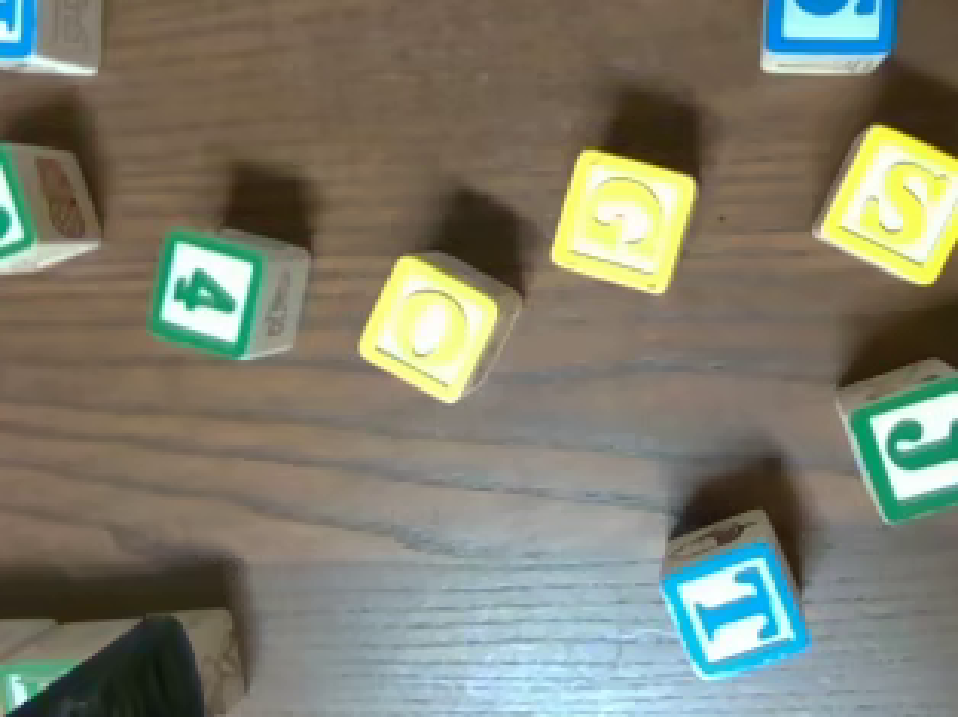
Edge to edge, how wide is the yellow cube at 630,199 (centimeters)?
3.0
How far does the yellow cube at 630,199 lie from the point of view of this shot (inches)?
9.6
